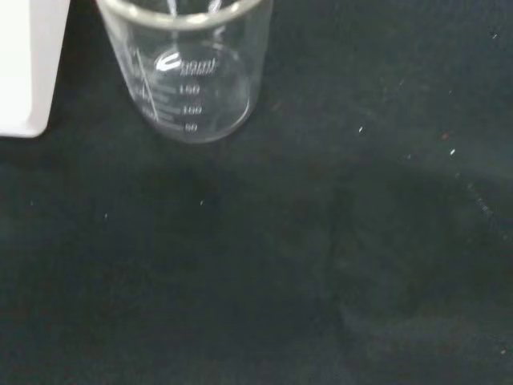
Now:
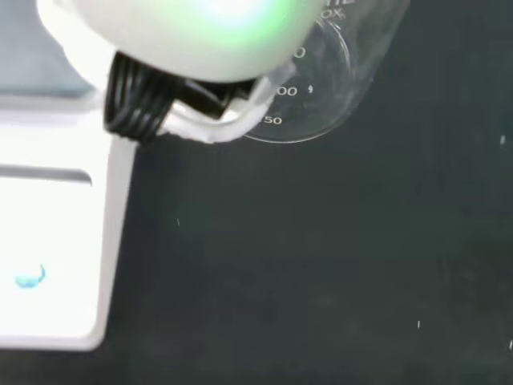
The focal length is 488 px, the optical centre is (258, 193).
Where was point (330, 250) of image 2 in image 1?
[284, 56]
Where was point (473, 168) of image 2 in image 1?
out of view
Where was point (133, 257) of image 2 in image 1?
[80, 55]
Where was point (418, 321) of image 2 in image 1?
[362, 128]
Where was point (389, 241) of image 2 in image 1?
[349, 48]
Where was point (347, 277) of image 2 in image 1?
[297, 84]
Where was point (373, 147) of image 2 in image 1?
out of view
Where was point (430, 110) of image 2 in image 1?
out of view
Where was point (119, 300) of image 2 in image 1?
[66, 96]
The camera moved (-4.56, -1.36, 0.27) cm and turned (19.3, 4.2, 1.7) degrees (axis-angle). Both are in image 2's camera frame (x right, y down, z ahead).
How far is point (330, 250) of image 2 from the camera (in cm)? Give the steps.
In image 1: (284, 56)
Lens distortion: small
With the camera's turn undone = (284, 56) rotated by (-19.3, -4.2, -1.7) degrees = (246, 224)
Shift in x = 246 − 330 = -84 px
Pixels from centre = 246 − 258 = -12 px
Depth = (focal length × move right − pixels from centre × move ahead) / shift = (488 × (-4.56) − (-12) × 0.27) / (-84) = (-2225.28 − (-3.24)) / (-84) = -2222.04 / (-84) = 26.5 cm
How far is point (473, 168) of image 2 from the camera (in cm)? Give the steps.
In image 1: out of view, so can't triangulate
Estimated depth ≈ 31.3 cm
